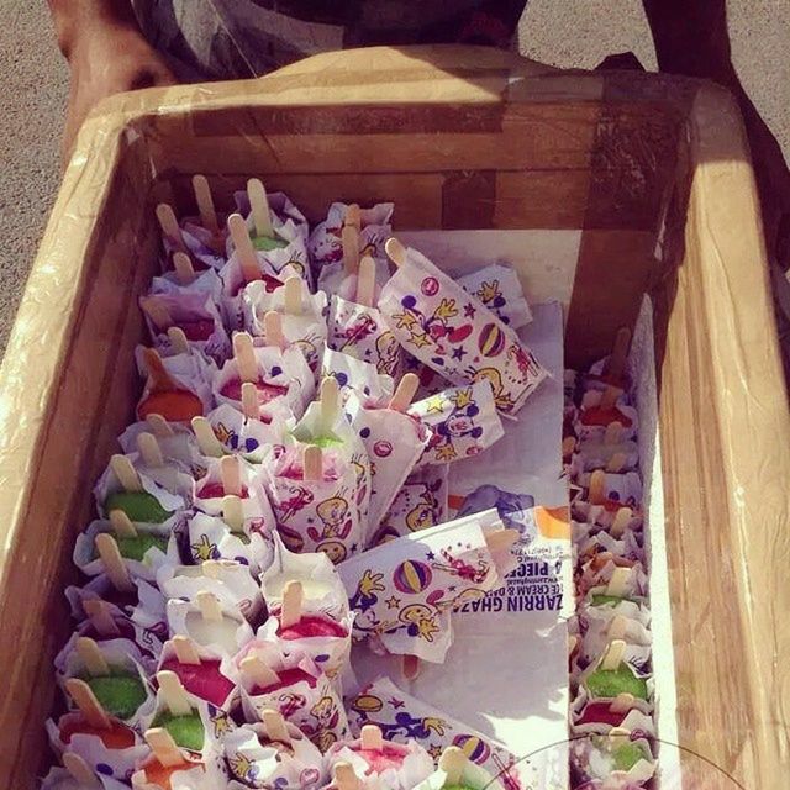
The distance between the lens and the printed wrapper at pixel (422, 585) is 43.5 in.
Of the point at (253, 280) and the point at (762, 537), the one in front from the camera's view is the point at (762, 537).
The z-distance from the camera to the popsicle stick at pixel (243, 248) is 46.4 in.
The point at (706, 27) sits 48.1 in from the camera.
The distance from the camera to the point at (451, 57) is 46.4 in.
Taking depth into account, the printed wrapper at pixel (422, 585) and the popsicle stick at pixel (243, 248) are 10.6 in apart.
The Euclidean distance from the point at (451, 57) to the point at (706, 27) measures 7.6 in.
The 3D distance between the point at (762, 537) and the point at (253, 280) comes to 16.5 in.
